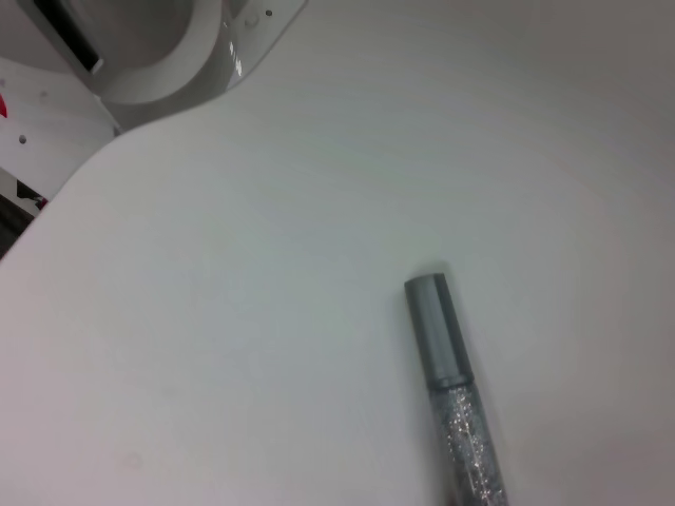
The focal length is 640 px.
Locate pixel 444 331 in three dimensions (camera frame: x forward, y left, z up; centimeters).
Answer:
(18.7, -2.9, -2.3)

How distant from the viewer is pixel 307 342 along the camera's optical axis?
0.636 ft

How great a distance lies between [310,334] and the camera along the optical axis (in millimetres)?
194

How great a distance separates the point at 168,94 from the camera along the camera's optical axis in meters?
0.599

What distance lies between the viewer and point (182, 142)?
0.204 m

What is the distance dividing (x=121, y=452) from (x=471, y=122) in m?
0.148

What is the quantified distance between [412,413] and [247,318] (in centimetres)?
5.7

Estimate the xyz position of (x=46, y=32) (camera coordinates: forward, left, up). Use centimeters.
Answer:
(51.5, 23.8, 17.8)

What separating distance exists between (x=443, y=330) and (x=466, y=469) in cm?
3.9

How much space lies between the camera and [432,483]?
0.614ft

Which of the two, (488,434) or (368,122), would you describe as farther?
(368,122)

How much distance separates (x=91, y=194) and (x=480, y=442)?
139mm

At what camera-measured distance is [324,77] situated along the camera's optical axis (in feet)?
0.690

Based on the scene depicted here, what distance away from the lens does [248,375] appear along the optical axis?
0.629ft

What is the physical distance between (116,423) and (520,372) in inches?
4.75

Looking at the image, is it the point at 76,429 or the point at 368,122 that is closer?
the point at 76,429

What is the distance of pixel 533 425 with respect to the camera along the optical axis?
0.191m

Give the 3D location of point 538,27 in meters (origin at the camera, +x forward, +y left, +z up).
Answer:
(0.216, -0.065, 0.076)

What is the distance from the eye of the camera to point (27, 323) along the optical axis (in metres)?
0.192

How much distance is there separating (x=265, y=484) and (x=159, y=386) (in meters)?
0.042
